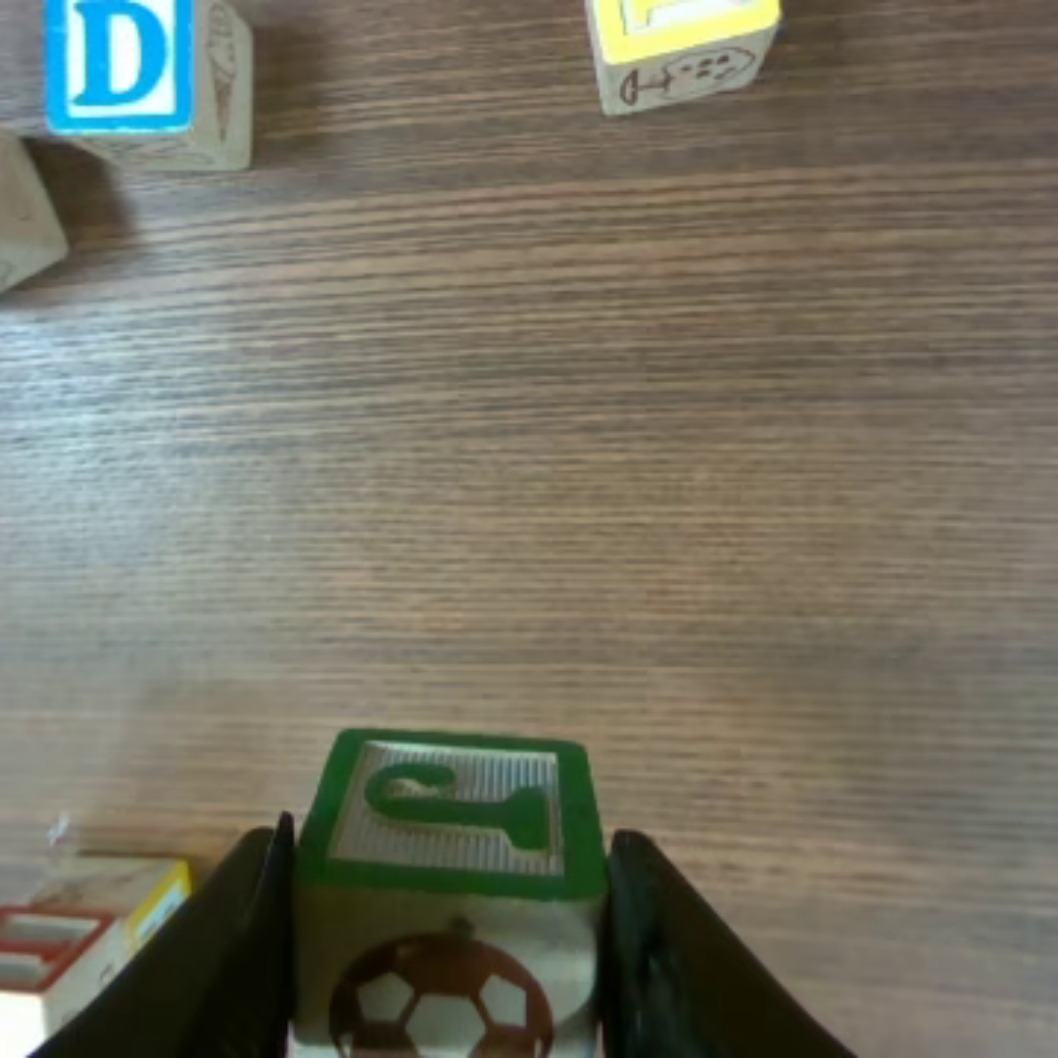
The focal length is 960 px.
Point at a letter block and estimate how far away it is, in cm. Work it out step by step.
Position in the image: (448, 856)
Edges: (295, 893), (603, 899)
Size in the image = √((603 - 295)² + (899 - 893)²) = 308 px
True size ≈ 2.8 cm
Distance from the camera = focal length × true size / size in the image = 960 × 2.8 / 308 = 8.7 cm
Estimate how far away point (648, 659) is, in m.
0.204
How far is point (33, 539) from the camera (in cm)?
22.5
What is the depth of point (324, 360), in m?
0.208
